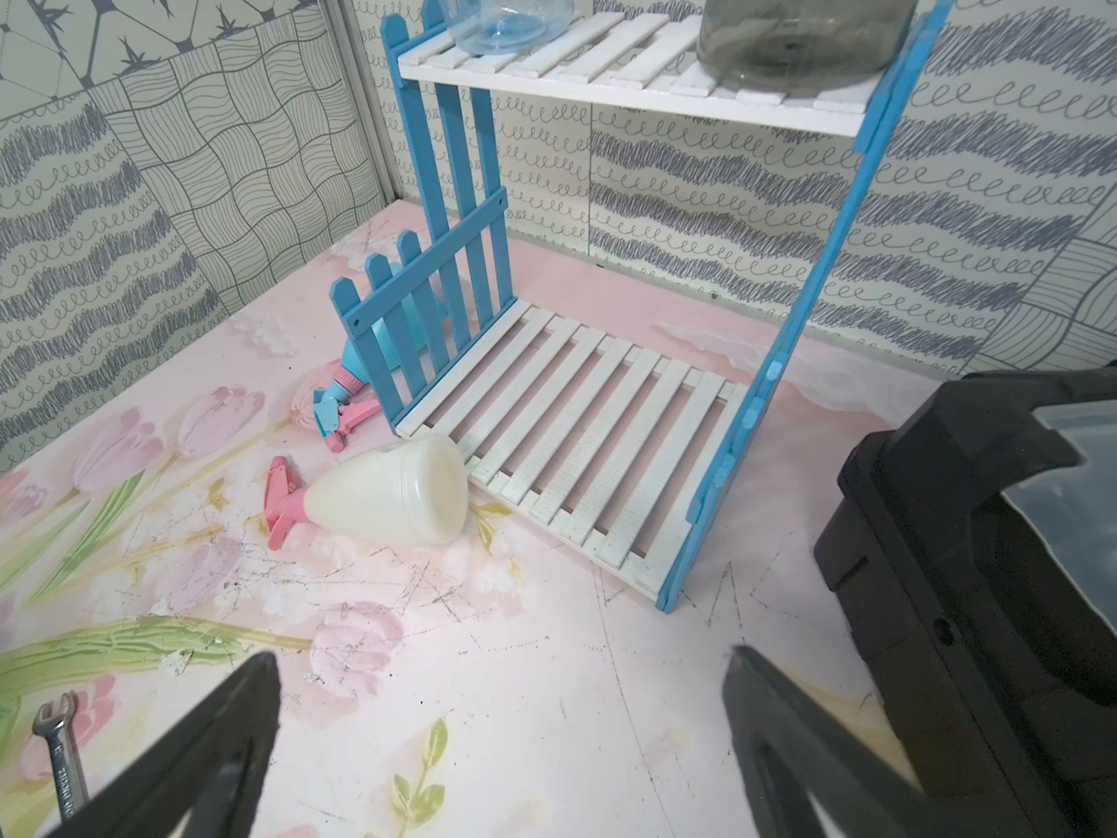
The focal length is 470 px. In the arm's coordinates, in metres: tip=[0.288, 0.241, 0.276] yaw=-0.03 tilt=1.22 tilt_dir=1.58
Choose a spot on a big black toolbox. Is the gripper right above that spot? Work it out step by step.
Big black toolbox: at (1007, 579)
Spot straight below the gripper: (545, 811)
Offset right in the picture ≈ 0.205 m
Offset up in the picture ≈ 0.060 m
Picture right, in the arm's axes = (cos(yaw), sin(yaw)) = (cos(-0.03), sin(-0.03)) = (1.000, -0.030)
Picture up, in the arm's axes = (-sin(yaw), cos(yaw)) = (0.030, 1.000)
Move = offset right * picture right + offset up * picture up = 0.205 * (1.000, -0.030) + 0.060 * (0.030, 1.000) = (0.207, 0.054) m
Target = tip + move = (0.288, 0.241) + (0.207, 0.054) = (0.495, 0.295) m
Distance to move = sqrt(0.207^2 + 0.054^2) = 0.214 m
Lined up (within 0.02 m)? 0.214 >= 0.02, so no
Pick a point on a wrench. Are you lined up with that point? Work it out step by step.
Wrench: at (61, 755)
Spot straight below the gripper: (545, 811)
Offset right in the picture ≈ -0.342 m
Offset up in the picture ≈ 0.028 m
Picture right, in the arm's axes = (cos(yaw), sin(yaw)) = (cos(-0.03), sin(-0.03)) = (1.000, -0.030)
Picture up, in the arm's axes = (-sin(yaw), cos(yaw)) = (0.030, 1.000)
Move = offset right * picture right + offset up * picture up = -0.342 * (1.000, -0.030) + 0.028 * (0.030, 1.000) = (-0.341, 0.038) m
Target = tip + move = (0.288, 0.241) + (-0.341, 0.038) = (-0.053, 0.279) m
Distance to move = sqrt((-0.341)^2 + 0.038^2) = 0.343 m
Lined up (within 0.02 m)? 0.343 >= 0.02, so no
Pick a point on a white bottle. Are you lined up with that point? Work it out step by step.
White bottle: at (391, 499)
Spot straight below the gripper: (545, 811)
Offset right in the picture ≈ -0.100 m
Offset up in the picture ≈ 0.161 m
Picture right, in the arm's axes = (cos(yaw), sin(yaw)) = (cos(-0.03), sin(-0.03)) = (1.000, -0.030)
Picture up, in the arm's axes = (-sin(yaw), cos(yaw)) = (0.030, 1.000)
Move = offset right * picture right + offset up * picture up = -0.100 * (1.000, -0.030) + 0.161 * (0.030, 1.000) = (-0.095, 0.164) m
Target = tip + move = (0.288, 0.241) + (-0.095, 0.164) = (0.193, 0.405) m
Distance to move = sqrt((-0.095)^2 + 0.164^2) = 0.190 m
Lined up (within 0.02 m)? 0.190 >= 0.02, so no
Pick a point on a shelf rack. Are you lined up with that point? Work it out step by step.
Shelf rack: at (587, 436)
Spot straight below the gripper: (545, 811)
Offset right in the picture ≈ 0.054 m
Offset up in the picture ≈ 0.246 m
Picture right, in the arm's axes = (cos(yaw), sin(yaw)) = (cos(-0.03), sin(-0.03)) = (1.000, -0.030)
Picture up, in the arm's axes = (-sin(yaw), cos(yaw)) = (0.030, 1.000)
Move = offset right * picture right + offset up * picture up = 0.054 * (1.000, -0.030) + 0.246 * (0.030, 1.000) = (0.061, 0.244) m
Target = tip + move = (0.288, 0.241) + (0.061, 0.244) = (0.349, 0.485) m
Distance to move = sqrt(0.061^2 + 0.244^2) = 0.252 m
Lined up (within 0.02 m)? 0.252 >= 0.02, so no
